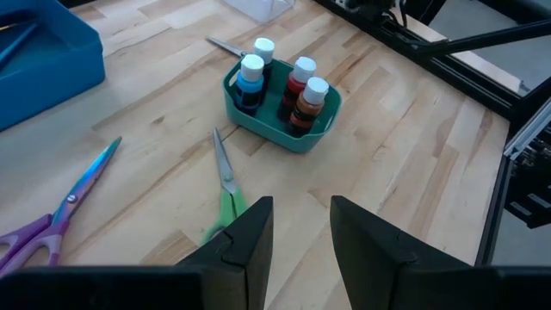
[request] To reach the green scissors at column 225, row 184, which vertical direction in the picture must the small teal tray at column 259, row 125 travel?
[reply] down
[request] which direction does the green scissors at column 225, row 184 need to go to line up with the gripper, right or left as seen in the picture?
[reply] right
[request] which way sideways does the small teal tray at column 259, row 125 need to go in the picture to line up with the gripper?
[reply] right
